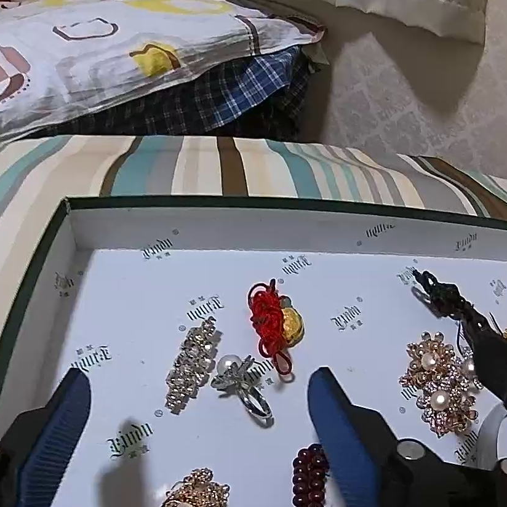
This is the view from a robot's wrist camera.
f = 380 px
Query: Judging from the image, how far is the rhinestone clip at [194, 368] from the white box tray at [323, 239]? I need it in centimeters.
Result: Around 10.6 centimeters
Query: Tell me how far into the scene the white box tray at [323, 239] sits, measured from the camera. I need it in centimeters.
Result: Around 20.9 centimeters
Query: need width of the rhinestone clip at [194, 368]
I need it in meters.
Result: Around 0.017 meters
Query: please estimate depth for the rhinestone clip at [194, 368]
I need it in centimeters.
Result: Around 16.1 centimeters
